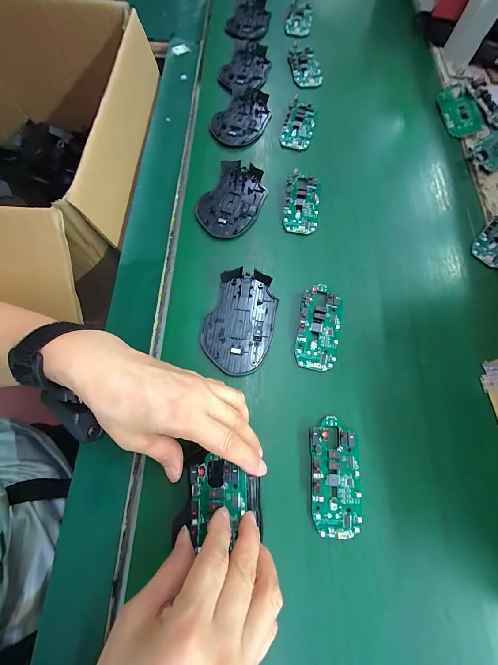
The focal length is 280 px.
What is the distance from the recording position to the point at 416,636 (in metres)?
0.224

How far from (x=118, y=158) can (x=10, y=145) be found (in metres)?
0.273

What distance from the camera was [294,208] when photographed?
13.94 inches

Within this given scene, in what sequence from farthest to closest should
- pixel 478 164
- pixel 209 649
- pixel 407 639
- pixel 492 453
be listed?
pixel 478 164 > pixel 492 453 > pixel 407 639 > pixel 209 649

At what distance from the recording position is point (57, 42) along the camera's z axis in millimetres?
363

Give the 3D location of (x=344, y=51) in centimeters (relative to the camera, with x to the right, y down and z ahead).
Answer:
(16.5, -48.4, 47.8)

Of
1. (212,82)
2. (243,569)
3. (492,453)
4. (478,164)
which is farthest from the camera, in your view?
(212,82)

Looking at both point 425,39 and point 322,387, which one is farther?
point 425,39

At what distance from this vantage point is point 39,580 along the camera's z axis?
10.82 inches

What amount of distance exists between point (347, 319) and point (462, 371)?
0.130 m

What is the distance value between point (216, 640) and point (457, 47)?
2.466 ft

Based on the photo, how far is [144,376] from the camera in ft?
0.658

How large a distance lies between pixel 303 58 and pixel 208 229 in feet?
1.145

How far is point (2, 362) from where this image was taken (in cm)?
22.1

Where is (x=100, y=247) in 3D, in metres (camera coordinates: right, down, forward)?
(-0.176, -0.100, 0.328)

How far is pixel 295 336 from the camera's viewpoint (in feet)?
0.980

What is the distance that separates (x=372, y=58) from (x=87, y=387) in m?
0.678

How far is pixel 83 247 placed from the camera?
1.042 ft

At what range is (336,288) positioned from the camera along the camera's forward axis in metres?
0.320

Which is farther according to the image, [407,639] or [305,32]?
[305,32]

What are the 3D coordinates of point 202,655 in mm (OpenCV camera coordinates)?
(-22, 154, 132)

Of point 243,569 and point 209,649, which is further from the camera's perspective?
point 243,569

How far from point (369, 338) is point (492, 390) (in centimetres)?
13.0
